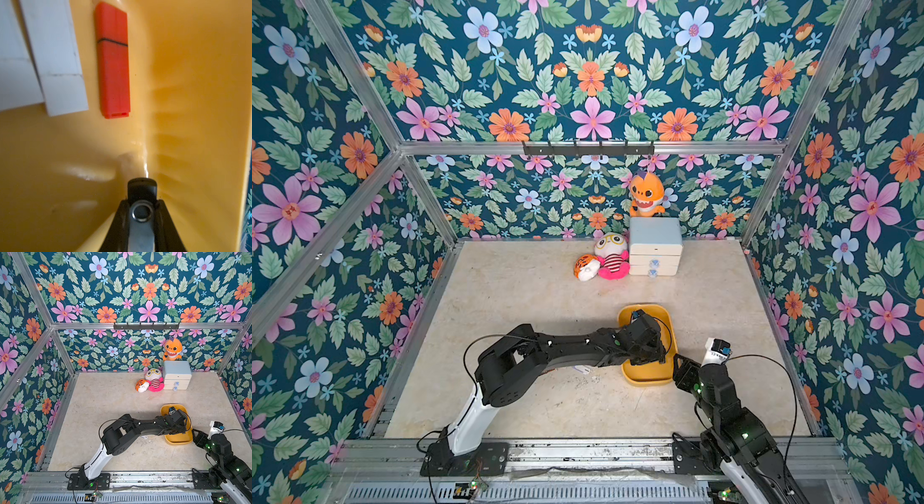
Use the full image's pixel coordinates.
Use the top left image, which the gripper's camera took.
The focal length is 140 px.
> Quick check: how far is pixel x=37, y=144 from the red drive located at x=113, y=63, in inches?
They're about 2.1 in apart.
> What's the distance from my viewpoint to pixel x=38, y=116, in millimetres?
Looks like 70 mm.
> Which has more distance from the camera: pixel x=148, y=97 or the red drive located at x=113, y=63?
Pixel x=148, y=97 is the farther one.
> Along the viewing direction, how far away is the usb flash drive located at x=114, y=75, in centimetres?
Maybe 8.3 cm.
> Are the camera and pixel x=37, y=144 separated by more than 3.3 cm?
yes
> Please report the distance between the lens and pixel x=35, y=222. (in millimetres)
Close to 77 mm.
